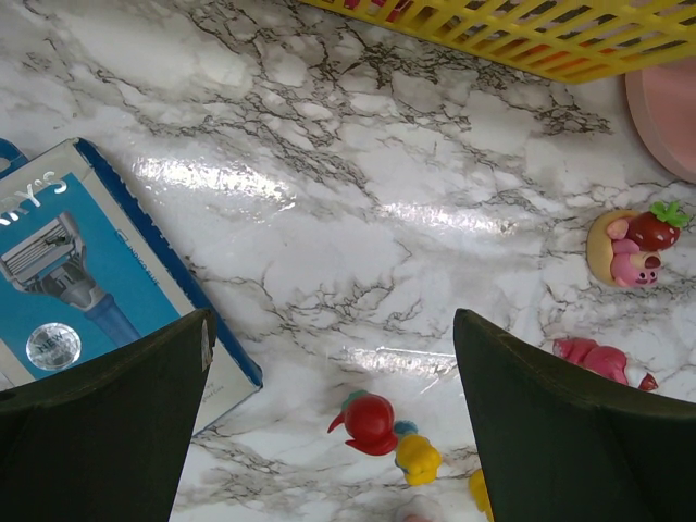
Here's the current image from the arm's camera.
Operator: Distance from camera to the blue razor pack located at (x=75, y=315): does it exceed 0.5m?
Robot: No.
Operator: Distance from camera to the point at (x=557, y=438): does it exceed 0.04m?
Robot: Yes.
Operator: Distance from camera to the point at (x=330, y=273): does it exceed 0.2m?
Robot: Yes.
Operator: Distance from camera to the point at (x=436, y=368): does it exceed 0.17m?
Robot: Yes.
Operator: Distance from camera to the point at (x=601, y=486): does it exceed 0.03m?
Robot: Yes.
Operator: Distance from camera to the point at (x=183, y=309): does it exceed 0.5m?
Robot: No.
Operator: In terms of distance from the camera, does the point at (x=200, y=325) exceed the point at (x=319, y=23)?
Robot: No.
